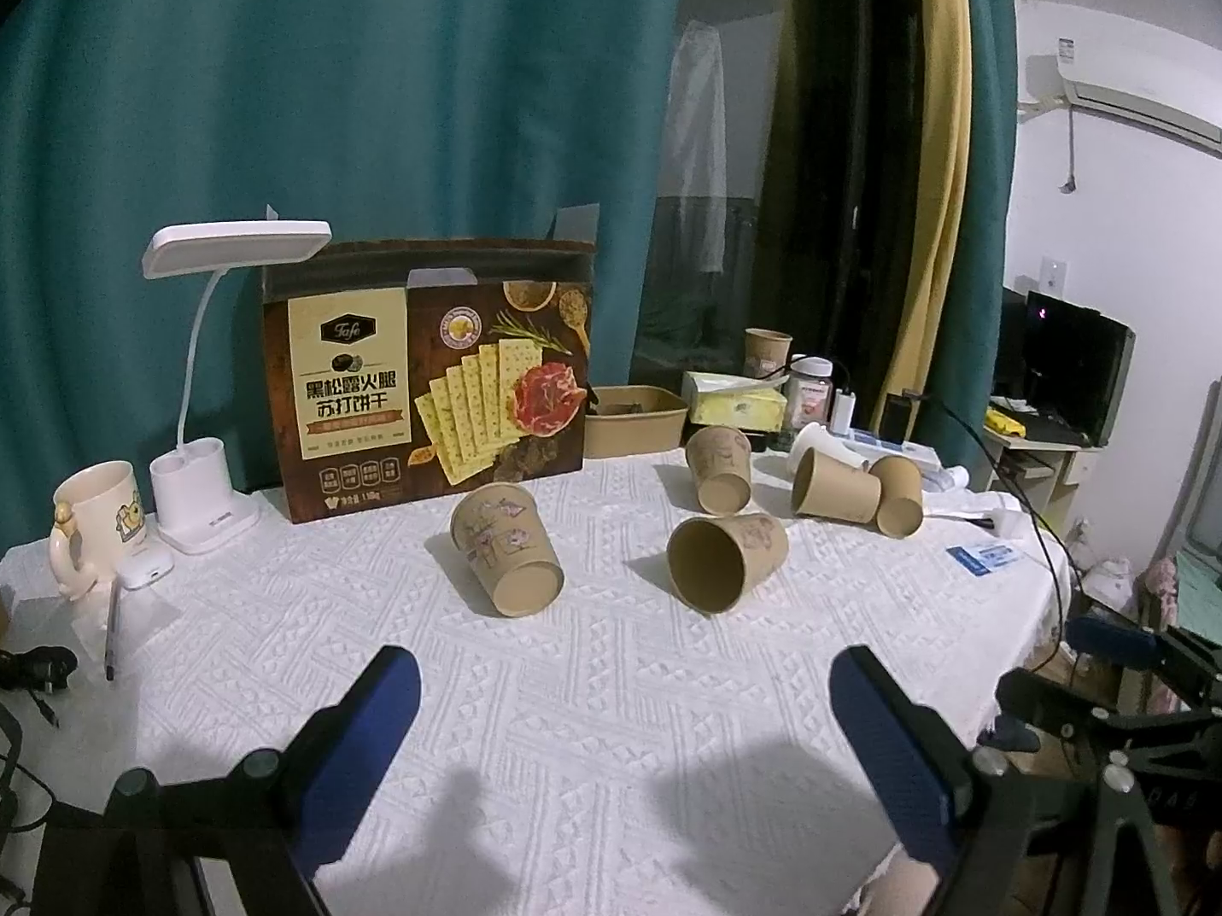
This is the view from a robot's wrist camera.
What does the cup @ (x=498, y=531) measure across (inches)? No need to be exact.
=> About 2 inches
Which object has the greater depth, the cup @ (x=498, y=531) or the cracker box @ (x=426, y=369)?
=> The cracker box
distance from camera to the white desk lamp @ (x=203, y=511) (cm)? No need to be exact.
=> About 39 centimeters
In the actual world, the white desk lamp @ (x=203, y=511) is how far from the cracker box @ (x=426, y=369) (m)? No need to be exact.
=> About 0.27 meters
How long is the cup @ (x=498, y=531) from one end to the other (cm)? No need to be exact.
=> About 10 centimeters
